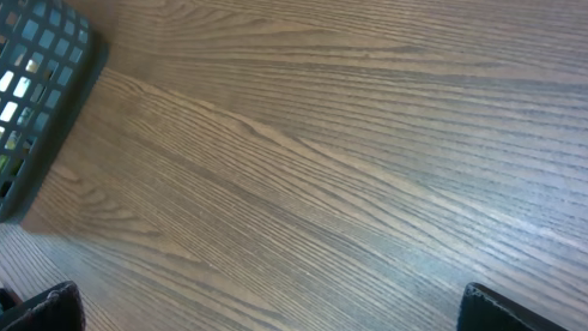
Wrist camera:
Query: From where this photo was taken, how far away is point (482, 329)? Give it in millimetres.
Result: 87
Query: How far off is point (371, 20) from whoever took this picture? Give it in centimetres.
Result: 40.2
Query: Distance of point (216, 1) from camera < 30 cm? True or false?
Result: False
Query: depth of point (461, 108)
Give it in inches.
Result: 13.6
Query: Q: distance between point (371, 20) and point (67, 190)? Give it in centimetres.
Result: 47.3
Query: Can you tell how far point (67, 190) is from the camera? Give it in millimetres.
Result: 546
